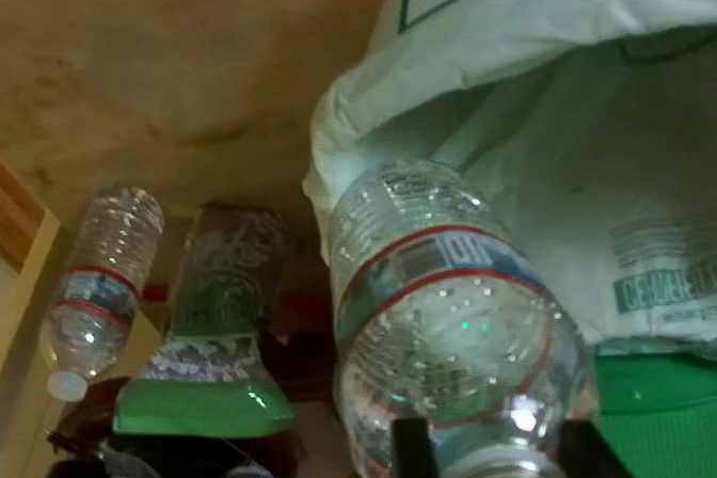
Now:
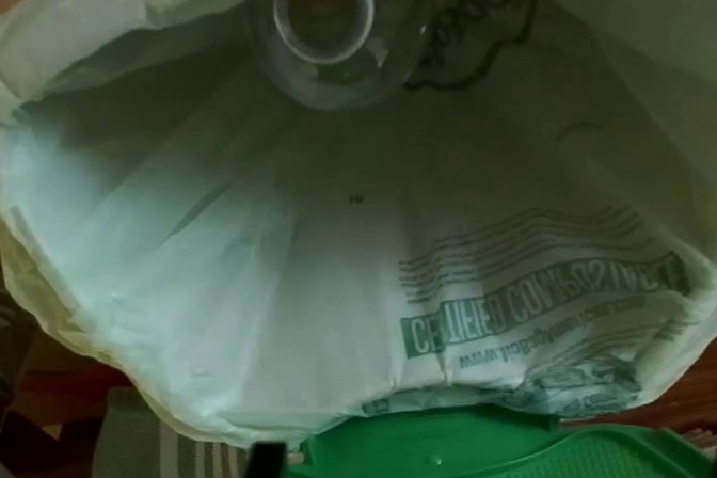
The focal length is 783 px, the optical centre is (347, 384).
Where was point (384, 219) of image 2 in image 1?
[605, 195]
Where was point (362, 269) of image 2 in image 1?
[584, 237]
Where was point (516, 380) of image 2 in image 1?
[711, 335]
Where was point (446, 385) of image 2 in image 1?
[650, 336]
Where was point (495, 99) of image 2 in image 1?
[712, 94]
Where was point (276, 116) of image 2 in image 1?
[520, 109]
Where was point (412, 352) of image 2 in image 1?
[622, 308]
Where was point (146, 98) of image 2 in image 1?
[428, 110]
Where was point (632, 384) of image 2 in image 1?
out of view
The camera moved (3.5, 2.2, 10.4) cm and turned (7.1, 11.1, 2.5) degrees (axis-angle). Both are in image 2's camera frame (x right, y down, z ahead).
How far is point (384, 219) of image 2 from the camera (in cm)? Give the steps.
Match in image 1: (605, 195)
Lens distortion: small
With the camera's turn undone = (605, 195) rotated by (-7.1, -11.1, -2.5) degrees = (435, 294)
Parallax in y = 294 - 219 = 75 px
Pixels from centre = 294 - 384 = -90 px
Depth = (focal length * move down - pixels from centre * move ahead) / parallax = (783 * 2.2 - (-90) * 10.4) / 75 = (1722.6 - (-936)) / 75 = 2658.6 / 75 = 35.4 cm
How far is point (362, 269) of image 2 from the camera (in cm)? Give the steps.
Match in image 1: (584, 237)
Lens distortion: small
With the camera's turn undone = (584, 237) rotated by (-7.1, -11.1, -2.5) degrees = (419, 333)
Parallax in y = 333 - 269 = 64 px
Pixels from centre = 333 - 384 = -51 px
Depth = (focal length * move down - pixels from centre * move ahead) / parallax = (783 * 2.2 - (-51) * 10.4) / 64 = (1722.6 - (-530.4)) / 64 = 2253 / 64 = 35.2 cm
